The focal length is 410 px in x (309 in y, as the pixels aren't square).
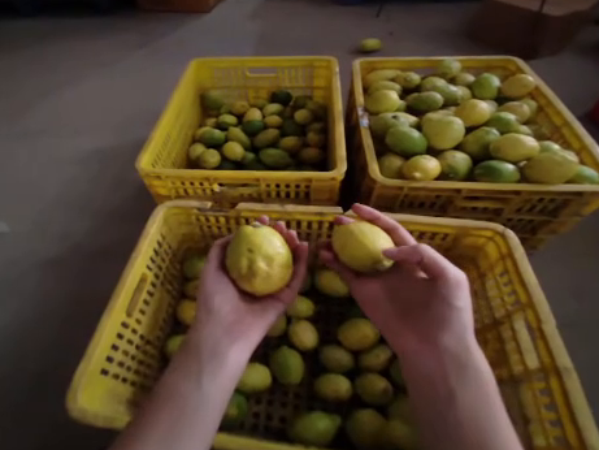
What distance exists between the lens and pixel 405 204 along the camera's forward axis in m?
0.716

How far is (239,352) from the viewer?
0.327 metres

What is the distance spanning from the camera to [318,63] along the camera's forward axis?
898 millimetres

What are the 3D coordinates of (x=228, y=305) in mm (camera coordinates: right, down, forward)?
(-58, 81, 339)

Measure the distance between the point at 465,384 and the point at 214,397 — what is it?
0.162 m

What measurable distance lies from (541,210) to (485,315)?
24.9 centimetres

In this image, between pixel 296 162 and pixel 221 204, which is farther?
pixel 296 162

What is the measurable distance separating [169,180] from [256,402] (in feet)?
1.527

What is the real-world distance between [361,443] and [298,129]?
733 mm

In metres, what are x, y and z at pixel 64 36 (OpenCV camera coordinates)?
(-1.027, -1.083, 1.509)

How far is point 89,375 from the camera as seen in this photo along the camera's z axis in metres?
0.467

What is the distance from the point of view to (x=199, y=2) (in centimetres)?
150.4

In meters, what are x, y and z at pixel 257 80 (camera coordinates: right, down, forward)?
(-0.102, -0.476, 0.952)

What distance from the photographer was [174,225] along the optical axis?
63.9cm

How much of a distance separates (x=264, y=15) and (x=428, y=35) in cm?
69.6

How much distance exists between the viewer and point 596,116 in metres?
1.198

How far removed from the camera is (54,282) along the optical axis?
757mm

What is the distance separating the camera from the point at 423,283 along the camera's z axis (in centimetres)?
31.3

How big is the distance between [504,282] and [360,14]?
1556mm
